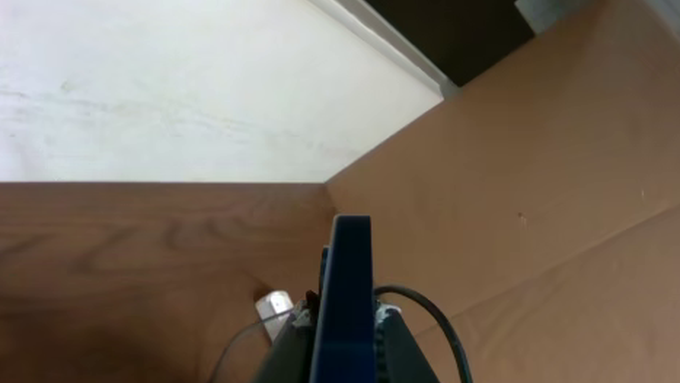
The spot at pixel (259, 5) — depth? Report lengths in centimetres. Leave out the unit.
43.9
Can you tell how much farther the camera is from the spot at pixel (674, 334) than from the spot at pixel (25, 267)? Report lengths in centimetres. Leave out the unit.
34.5
How far is the spot at pixel (150, 302) located from the spot at pixel (465, 0)? Report lengths in centimetres. Leave out the unit.
67.4
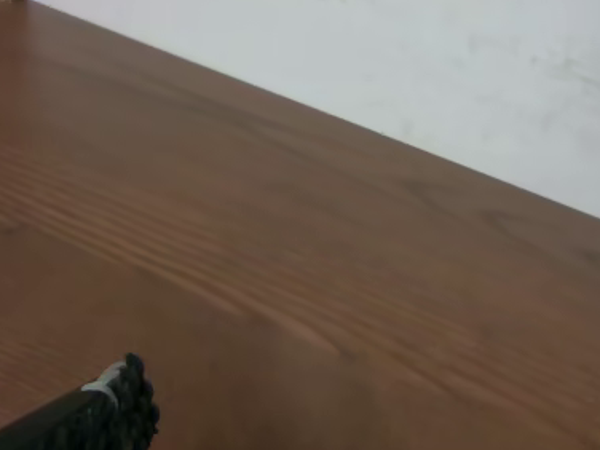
The spot at pixel (112, 319) — depth? Report lengths in centimetres. Leave out the unit.
31.4
Can you tell how much farther the camera is from the spot at pixel (546, 59) than from the spot at pixel (208, 438)? Report lengths in centimetres. Leave out the unit.
25.0
How far is the spot at pixel (540, 93) located from the spot at pixel (165, 43)? Report lengths in centimetres. Leave out the unit.
45.0
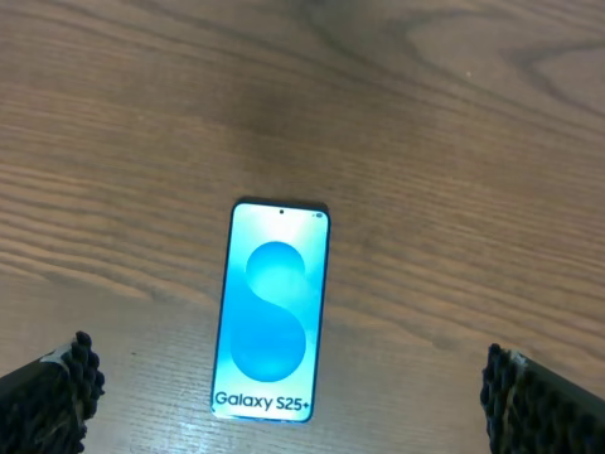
The spot at pixel (43, 299) — depth? Report lengths in centimetres. Leave out the unit.
29.9
How far is the spot at pixel (43, 299) located from the spot at pixel (435, 255)? Report lengths in centimetres. Leave out the unit.
30.2
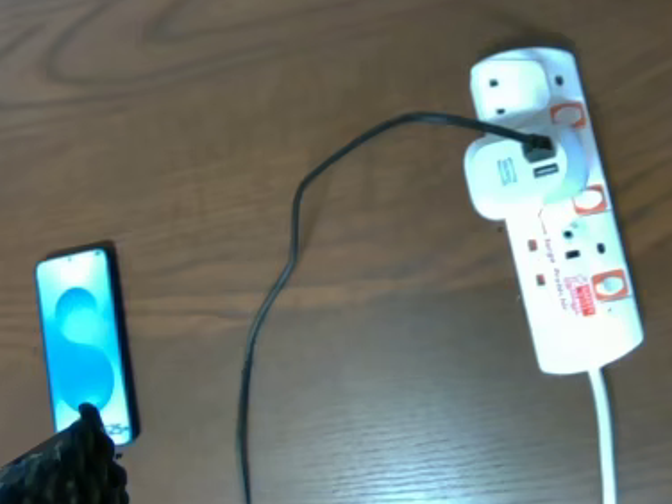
The spot at pixel (193, 445) — depth? Report lengths in centimetres. Leave out the unit.
46.2
How far is the spot at pixel (70, 490) located from the spot at pixel (478, 294)? Report lengths in centimetres. Leave out the unit.
33.3
